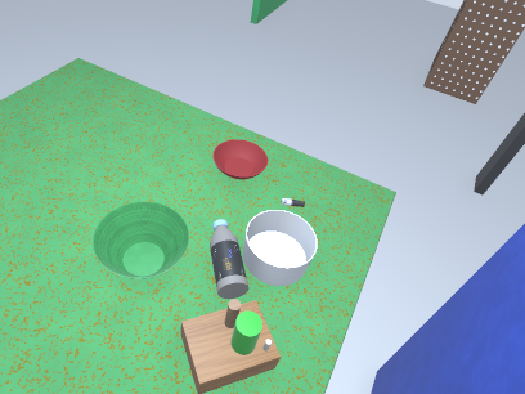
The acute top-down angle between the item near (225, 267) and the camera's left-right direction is 77 deg.
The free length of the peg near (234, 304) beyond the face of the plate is 6.0 cm.
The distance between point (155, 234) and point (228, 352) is 27.5 cm.
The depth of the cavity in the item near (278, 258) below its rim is 6.2 cm.
